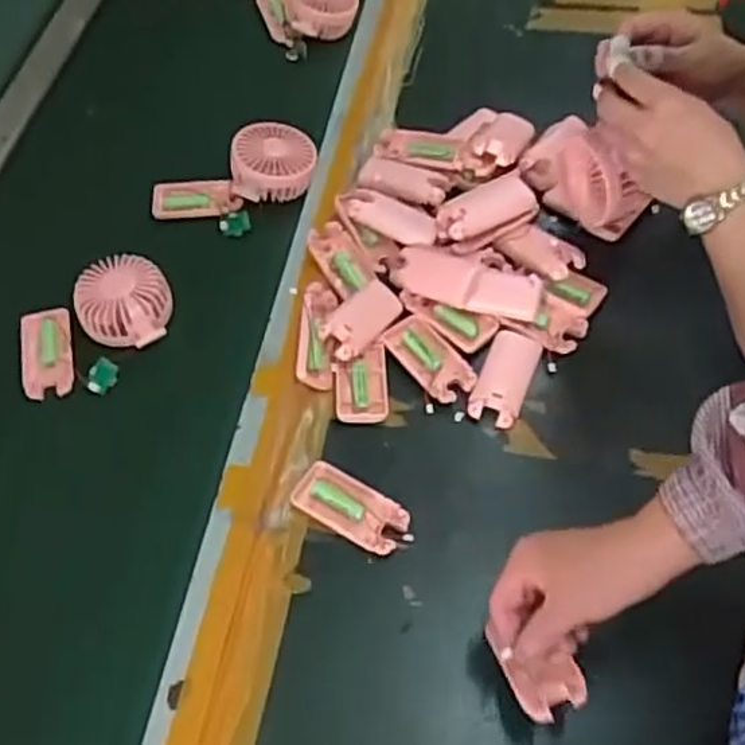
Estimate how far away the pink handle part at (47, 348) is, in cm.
74.2
